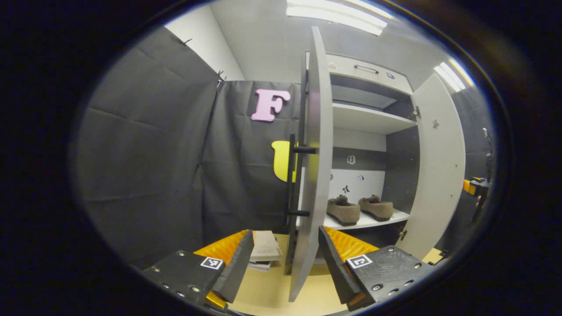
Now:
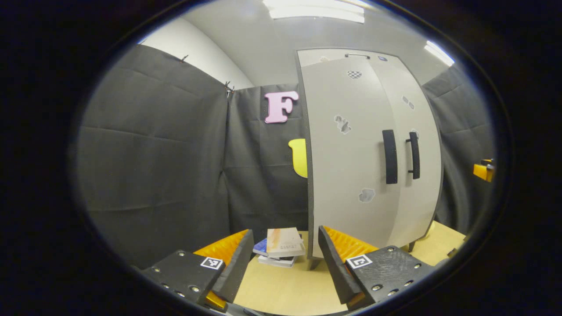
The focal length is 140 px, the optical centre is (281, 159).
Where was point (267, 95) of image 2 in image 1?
[258, 90]
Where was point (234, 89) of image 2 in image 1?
[225, 80]
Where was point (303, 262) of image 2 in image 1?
[279, 267]
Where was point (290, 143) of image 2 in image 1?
[274, 144]
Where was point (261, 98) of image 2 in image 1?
[252, 93]
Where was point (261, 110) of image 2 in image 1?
[249, 106]
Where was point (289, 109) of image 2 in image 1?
[278, 109]
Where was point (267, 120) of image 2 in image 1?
[253, 117]
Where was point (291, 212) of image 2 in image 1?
[266, 214]
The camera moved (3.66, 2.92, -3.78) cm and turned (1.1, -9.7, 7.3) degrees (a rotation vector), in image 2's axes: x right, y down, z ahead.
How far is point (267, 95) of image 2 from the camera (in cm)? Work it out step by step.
In image 1: (258, 90)
Lens distortion: too large to triangulate
Depth by eye ≈ 131.0 cm
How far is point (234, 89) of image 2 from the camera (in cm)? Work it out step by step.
In image 1: (225, 80)
Lens distortion: too large to triangulate
Depth by eye ≈ 142.1 cm
